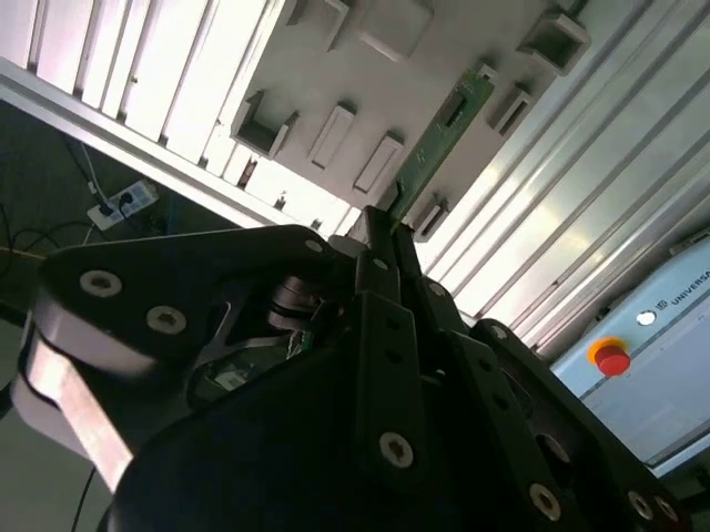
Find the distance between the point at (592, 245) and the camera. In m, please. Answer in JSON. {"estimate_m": 0.420}
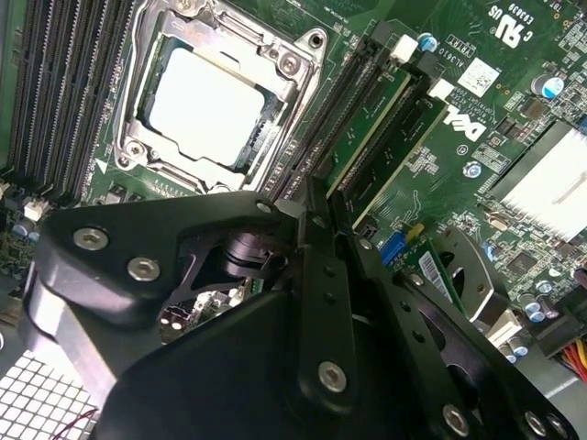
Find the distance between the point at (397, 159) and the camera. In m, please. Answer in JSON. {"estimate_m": 0.143}
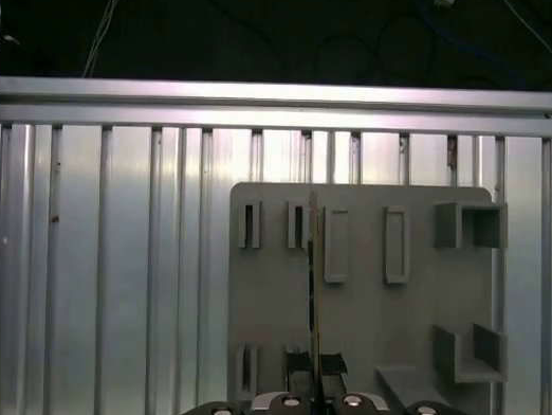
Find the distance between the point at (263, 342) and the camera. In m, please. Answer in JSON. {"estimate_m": 0.324}
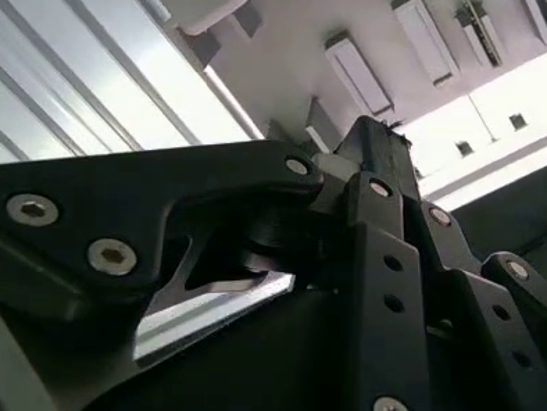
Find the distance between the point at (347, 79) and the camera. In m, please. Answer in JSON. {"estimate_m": 0.336}
